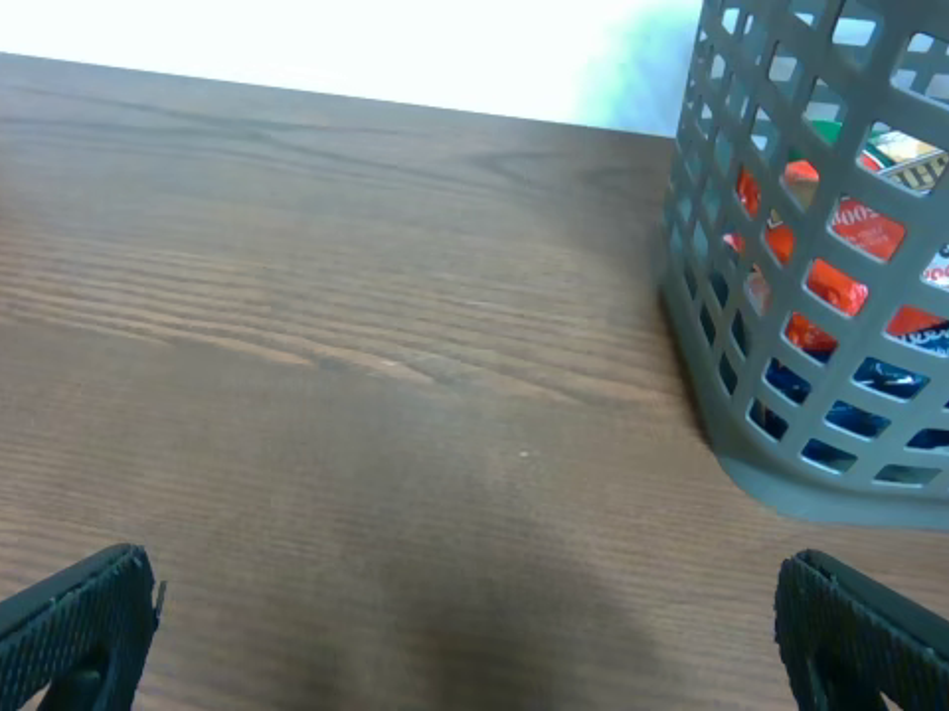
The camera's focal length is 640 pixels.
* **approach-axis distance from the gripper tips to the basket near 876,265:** 11.2 cm
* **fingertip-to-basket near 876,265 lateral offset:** 12.3 cm to the right
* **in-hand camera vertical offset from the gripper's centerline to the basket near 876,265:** 1.3 cm up
